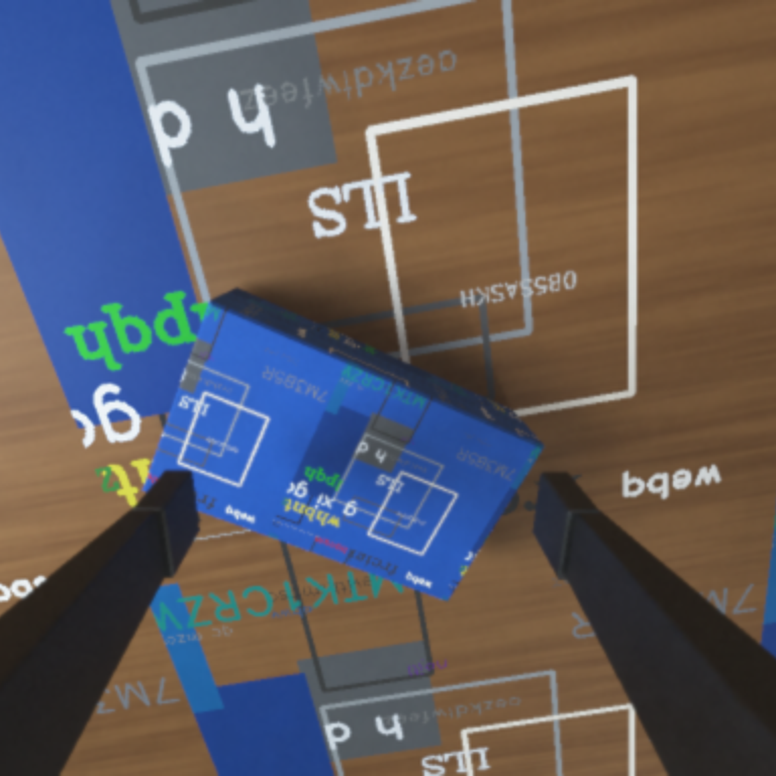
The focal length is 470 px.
lateral move to align with the box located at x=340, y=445: 7 mm left
vertical TCP jog to the box in wrist frame: 2 mm up
offset from gripper axis to point x=770, y=205: 118 mm right / 64 mm up
point x=502, y=635 relative to gripper: 53 mm right / 95 mm down / 55 mm forward
